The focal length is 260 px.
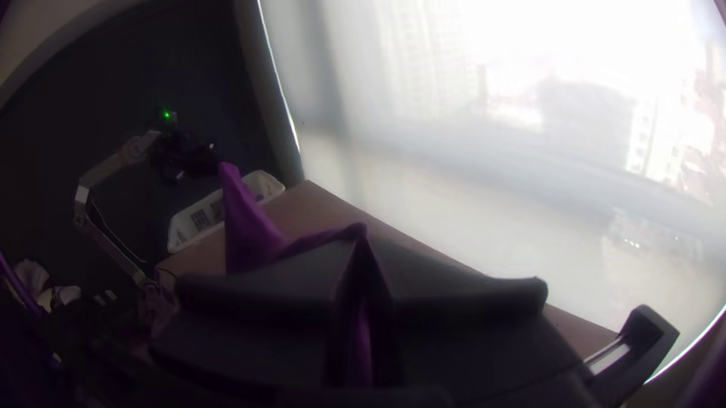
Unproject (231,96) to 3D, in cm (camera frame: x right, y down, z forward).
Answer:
(-92.1, -53.5, 158.2)

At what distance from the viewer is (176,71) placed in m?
1.30

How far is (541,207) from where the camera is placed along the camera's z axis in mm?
464

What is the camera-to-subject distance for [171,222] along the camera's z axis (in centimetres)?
97.8

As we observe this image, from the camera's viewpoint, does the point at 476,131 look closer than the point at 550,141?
No

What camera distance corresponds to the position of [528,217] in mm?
502

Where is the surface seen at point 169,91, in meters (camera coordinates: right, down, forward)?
(-1.294, -0.547, 1.304)

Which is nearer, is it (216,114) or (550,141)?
(550,141)

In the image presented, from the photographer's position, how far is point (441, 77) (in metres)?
0.55

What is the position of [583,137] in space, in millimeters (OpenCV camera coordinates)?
(395, -64, 339)

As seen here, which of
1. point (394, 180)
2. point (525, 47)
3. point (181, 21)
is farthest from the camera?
point (181, 21)

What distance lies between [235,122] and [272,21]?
857 mm

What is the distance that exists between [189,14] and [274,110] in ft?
3.22

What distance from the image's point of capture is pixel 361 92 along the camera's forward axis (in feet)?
2.58

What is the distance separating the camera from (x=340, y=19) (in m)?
0.70

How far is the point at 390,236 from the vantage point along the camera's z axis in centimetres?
65.9

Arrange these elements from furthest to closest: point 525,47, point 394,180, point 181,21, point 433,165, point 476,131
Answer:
1. point 181,21
2. point 394,180
3. point 433,165
4. point 476,131
5. point 525,47

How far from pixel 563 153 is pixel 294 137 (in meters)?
1.27

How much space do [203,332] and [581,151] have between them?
538 mm

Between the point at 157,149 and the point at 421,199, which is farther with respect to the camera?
the point at 421,199

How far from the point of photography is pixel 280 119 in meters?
1.45

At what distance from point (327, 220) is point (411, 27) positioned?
58.6cm

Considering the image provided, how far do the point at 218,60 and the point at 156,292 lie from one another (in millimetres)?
1526
